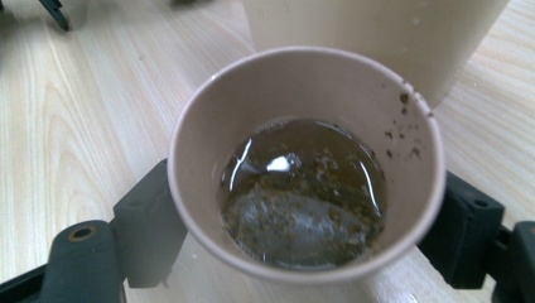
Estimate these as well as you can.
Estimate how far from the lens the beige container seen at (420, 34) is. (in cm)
10.9 cm
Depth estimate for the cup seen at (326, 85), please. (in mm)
101 mm
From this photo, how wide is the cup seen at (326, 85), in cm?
5.9 cm
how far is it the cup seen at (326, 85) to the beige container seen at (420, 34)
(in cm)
4.6 cm
